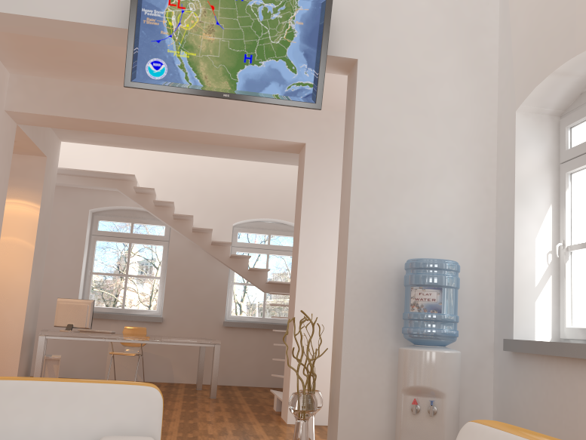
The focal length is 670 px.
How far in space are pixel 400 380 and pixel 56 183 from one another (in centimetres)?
740

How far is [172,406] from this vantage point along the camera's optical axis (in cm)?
779

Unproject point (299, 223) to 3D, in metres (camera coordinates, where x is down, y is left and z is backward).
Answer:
(0.04, -0.08, -7.30)

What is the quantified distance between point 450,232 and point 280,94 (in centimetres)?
160

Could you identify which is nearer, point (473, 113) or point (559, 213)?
point (559, 213)

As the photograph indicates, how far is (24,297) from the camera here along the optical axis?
8673 mm

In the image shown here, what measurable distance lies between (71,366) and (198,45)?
23.9 feet

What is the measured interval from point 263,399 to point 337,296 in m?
4.52

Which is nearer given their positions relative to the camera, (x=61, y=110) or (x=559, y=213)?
(x=559, y=213)

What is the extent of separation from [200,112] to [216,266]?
4195mm

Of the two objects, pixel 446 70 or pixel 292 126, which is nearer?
pixel 446 70

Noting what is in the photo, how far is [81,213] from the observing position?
1080cm

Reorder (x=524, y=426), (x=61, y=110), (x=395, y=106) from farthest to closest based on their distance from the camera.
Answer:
(x=61, y=110)
(x=395, y=106)
(x=524, y=426)

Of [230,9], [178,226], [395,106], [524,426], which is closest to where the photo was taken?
[524,426]

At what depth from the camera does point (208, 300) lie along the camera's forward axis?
10887mm

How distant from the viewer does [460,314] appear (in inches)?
189

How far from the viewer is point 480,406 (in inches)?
186

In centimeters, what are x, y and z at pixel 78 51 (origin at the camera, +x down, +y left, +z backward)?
(-157, 200, -631)

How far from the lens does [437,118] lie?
5006 millimetres

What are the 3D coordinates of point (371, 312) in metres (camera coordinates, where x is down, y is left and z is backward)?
(0.65, -0.55, -4.72)

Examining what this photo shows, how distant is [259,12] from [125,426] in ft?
9.47

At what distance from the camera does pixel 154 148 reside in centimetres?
971

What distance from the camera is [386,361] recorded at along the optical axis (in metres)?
4.68
